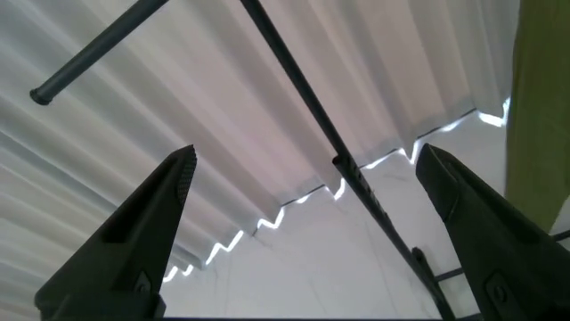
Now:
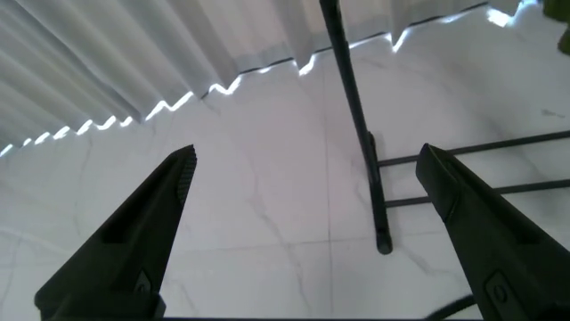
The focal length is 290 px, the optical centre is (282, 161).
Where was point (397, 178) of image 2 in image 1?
[458, 290]
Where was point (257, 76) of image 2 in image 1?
[297, 206]
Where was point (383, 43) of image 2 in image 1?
[399, 157]
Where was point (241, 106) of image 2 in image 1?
[290, 237]
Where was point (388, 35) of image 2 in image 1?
[401, 150]
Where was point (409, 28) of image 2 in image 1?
[418, 140]
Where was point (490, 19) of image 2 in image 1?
[485, 121]
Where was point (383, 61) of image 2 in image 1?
[404, 175]
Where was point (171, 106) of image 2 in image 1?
[227, 247]
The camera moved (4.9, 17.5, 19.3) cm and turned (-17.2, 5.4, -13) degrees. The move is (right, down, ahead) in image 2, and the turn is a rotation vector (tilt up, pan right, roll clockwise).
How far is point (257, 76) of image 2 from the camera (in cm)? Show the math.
Match in image 1: (297, 206)
Lens distortion: small
Corrected for the turn = (297, 206) rotated by (17.2, -5.4, 13) degrees = (269, 118)
Parallax in y = 118 - 76 = 42 px
Pixels from centre = 118 - 161 = -43 px
Depth = (focal length × move down - pixels from centre × move ahead) / parallax = (290 × 17.5 - (-43) × 19.3) / 42 = (5075 - (-829.9)) / 42 = 5904.9 / 42 = 140.6 cm
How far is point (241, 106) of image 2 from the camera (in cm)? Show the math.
Match in image 1: (290, 237)
Lens distortion: small
Corrected for the turn = (290, 237) rotated by (17.2, -5.4, 13) degrees = (256, 146)
Parallax in y = 146 - 106 = 40 px
Pixels from centre = 146 - 161 = -15 px
Depth = (focal length × move down - pixels from centre × move ahead) / parallax = (290 × 17.5 - (-15) × 19.3) / 40 = (5075 - (-289.5)) / 40 = 5364.5 / 40 = 134.1 cm
